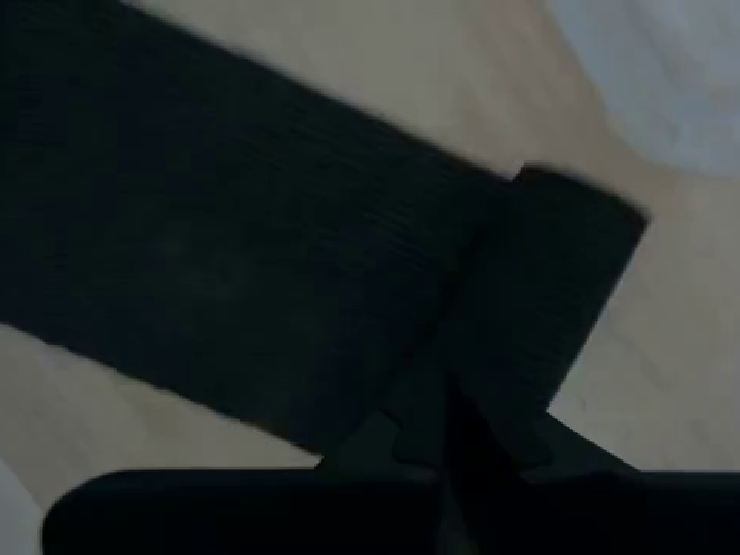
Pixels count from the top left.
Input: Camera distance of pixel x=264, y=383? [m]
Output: about 0.147 metres
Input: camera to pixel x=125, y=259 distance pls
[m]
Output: about 0.146 metres
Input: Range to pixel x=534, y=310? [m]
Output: about 0.136 metres
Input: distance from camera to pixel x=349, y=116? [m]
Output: about 0.140 metres
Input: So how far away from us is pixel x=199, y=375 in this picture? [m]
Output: about 0.148 metres
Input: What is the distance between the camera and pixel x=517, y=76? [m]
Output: about 0.140 metres
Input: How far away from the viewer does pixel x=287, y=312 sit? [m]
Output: about 0.144 metres
